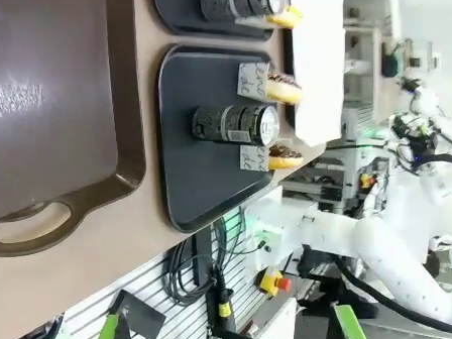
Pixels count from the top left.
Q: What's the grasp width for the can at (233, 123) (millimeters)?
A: Approx. 51mm
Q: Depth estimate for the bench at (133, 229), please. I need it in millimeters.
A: Approx. 443mm
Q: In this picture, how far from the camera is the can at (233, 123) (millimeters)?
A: Approx. 460mm
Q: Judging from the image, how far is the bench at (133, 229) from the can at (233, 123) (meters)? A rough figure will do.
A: Approx. 0.18m
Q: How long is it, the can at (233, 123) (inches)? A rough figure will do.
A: Approx. 5in
